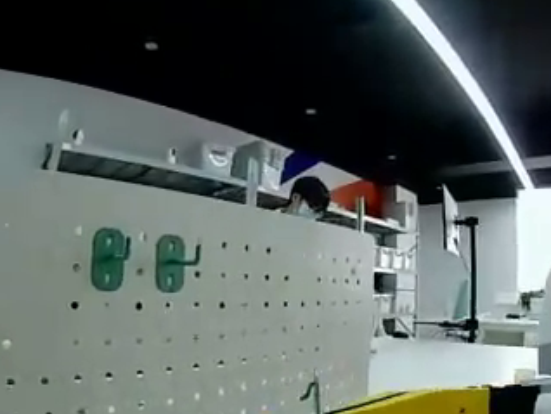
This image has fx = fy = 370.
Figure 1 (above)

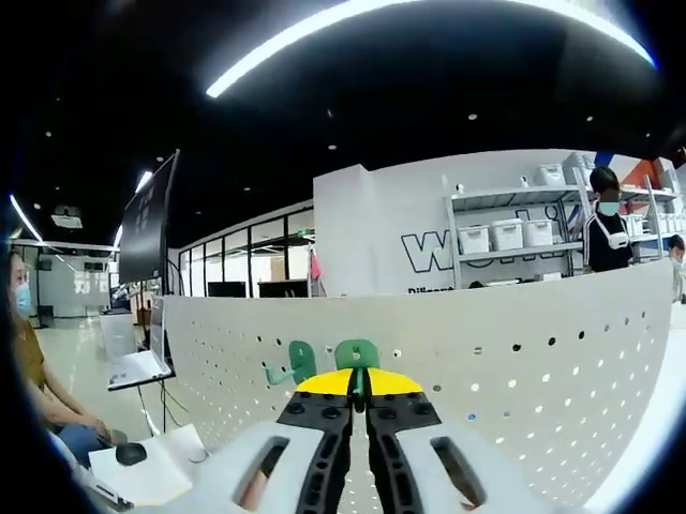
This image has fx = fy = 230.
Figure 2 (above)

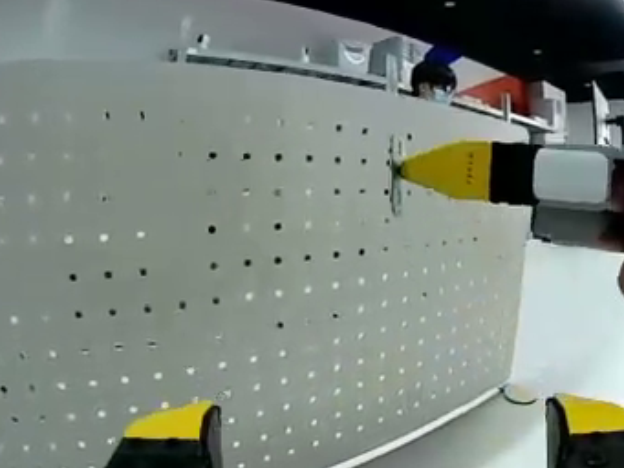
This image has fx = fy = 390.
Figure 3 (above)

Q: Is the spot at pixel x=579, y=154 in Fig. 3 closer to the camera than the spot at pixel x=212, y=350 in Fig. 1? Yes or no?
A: yes
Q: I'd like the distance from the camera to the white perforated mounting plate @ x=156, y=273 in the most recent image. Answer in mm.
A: 253
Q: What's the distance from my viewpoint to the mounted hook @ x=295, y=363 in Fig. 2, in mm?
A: 170
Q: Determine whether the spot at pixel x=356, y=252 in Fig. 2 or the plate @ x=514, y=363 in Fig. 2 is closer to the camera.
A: plate @ x=514, y=363 in Fig. 2
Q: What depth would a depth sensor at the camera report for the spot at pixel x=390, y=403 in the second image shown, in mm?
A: 76
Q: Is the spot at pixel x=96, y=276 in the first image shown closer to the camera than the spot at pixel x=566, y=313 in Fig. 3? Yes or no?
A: yes
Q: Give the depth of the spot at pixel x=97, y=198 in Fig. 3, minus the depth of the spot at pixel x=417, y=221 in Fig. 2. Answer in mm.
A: -2337
